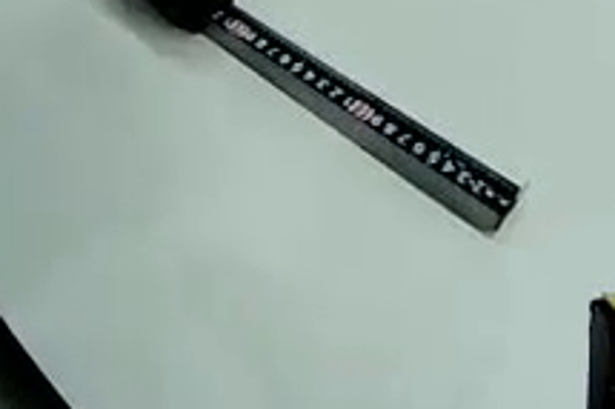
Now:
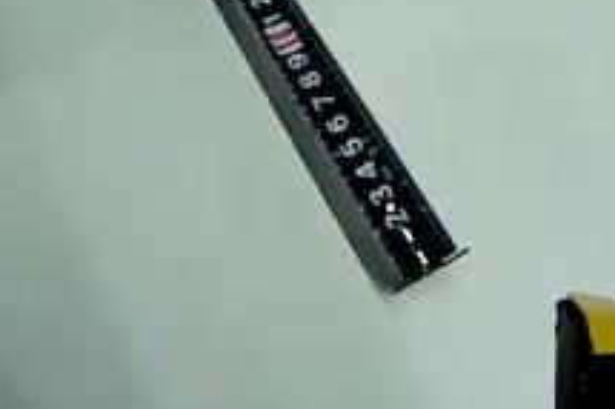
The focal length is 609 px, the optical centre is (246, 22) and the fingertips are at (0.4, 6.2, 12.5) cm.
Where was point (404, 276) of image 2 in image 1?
[499, 216]
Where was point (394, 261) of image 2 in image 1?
[490, 208]
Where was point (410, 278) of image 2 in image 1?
[502, 216]
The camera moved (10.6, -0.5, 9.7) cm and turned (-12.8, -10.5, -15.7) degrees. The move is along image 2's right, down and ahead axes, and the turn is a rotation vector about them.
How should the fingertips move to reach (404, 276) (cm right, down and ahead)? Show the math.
In image 1: (499, 216)
Lens distortion: too large to triangulate
Estimated depth ≈ 17.9 cm
Right of the camera ≈ 5.1 cm
Down from the camera ≈ 8.2 cm
From the fingertips = (right, down, depth) - fingertips = (5.1, 8.2, 17.9) - (0.4, 6.2, 12.5) = (4.7, 2.0, 5.4) cm
Between the fingers? no
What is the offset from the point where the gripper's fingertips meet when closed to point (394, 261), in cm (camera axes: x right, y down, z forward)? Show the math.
In image 1: (490, 208)
Lens distortion: too large to triangulate
Estimated depth ≈ 18.2 cm
Right of the camera ≈ 4.8 cm
Down from the camera ≈ 7.7 cm
From the fingertips = (right, down, depth) - fingertips = (4.8, 7.7, 18.2) - (0.4, 6.2, 12.5) = (4.4, 1.5, 5.7) cm
Between the fingers? no
